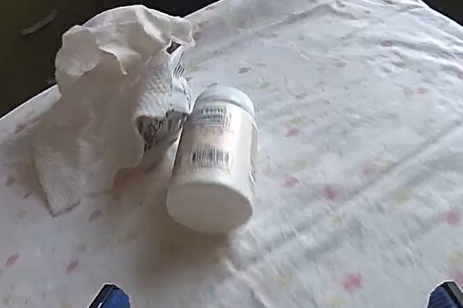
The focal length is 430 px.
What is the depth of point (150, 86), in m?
0.26
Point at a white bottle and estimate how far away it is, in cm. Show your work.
Position in the image: (210, 195)
Endpoints: (176, 153), (255, 166)
Size in pixels = √((255 - 176)² + (166 - 153)²) = 80 px
Actual size ≈ 4.2 cm
Depth = focal length × actual size / size in pixels = 430 × 4.2 / 80 = 22.6 cm
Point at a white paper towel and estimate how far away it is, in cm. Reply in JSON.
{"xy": [118, 83], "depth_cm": 27.2}
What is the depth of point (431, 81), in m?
0.30
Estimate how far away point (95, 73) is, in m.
0.27
